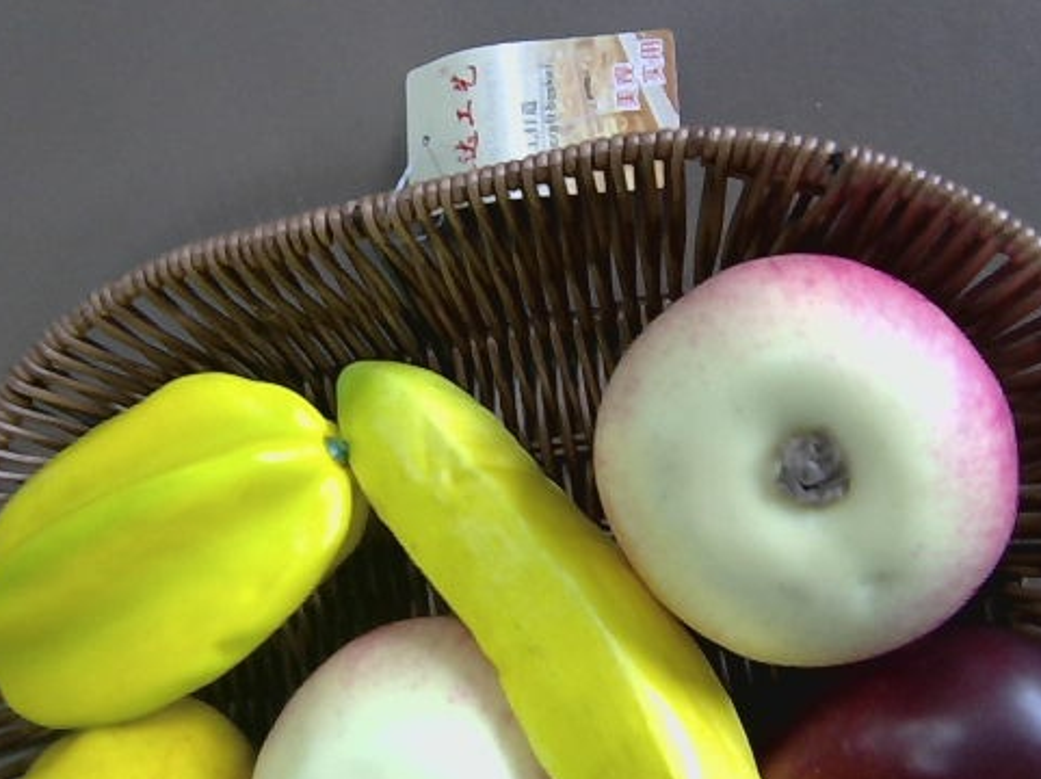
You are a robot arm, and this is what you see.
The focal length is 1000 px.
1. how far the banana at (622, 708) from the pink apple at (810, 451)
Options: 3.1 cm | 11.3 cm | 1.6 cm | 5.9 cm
5.9 cm
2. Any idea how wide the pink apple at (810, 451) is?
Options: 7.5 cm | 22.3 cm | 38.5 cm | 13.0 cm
7.5 cm
